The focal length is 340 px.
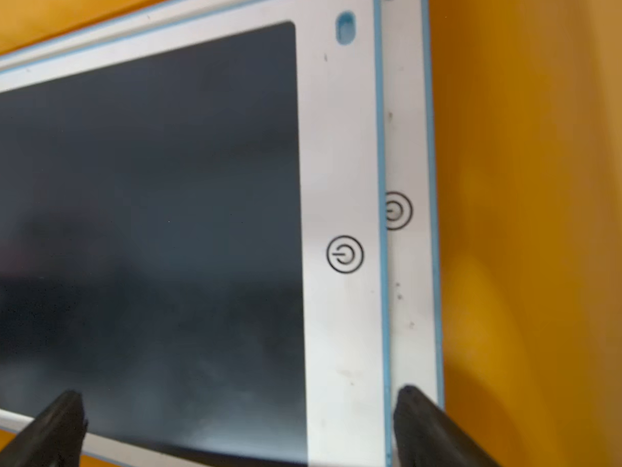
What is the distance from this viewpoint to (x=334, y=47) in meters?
0.120

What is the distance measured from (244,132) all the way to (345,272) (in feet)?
0.194

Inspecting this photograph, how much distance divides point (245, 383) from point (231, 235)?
0.053 m

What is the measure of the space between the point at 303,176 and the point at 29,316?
0.499 feet

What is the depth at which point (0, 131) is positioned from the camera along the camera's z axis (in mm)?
147

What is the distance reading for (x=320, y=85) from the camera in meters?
0.121

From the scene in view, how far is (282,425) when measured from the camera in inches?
5.03

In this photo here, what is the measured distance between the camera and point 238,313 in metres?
0.129

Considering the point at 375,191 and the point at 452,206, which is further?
the point at 452,206

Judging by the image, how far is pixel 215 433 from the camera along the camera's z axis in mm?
133

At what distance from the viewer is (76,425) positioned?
8.2 cm

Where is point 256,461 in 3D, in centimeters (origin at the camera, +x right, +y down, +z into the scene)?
(-2.2, 8.0, 13.0)

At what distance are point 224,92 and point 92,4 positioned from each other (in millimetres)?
91

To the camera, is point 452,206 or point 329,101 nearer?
point 329,101

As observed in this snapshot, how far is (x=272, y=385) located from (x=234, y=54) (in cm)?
11.6

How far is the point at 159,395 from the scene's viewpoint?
0.137 m

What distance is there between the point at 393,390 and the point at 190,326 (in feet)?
0.249

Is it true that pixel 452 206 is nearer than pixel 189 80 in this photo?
No

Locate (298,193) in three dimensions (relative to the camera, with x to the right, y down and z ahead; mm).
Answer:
(-5, -13, 124)

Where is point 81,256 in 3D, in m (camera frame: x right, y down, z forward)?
(-0.106, 0.010, 0.141)

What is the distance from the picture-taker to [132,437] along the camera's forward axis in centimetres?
14.0
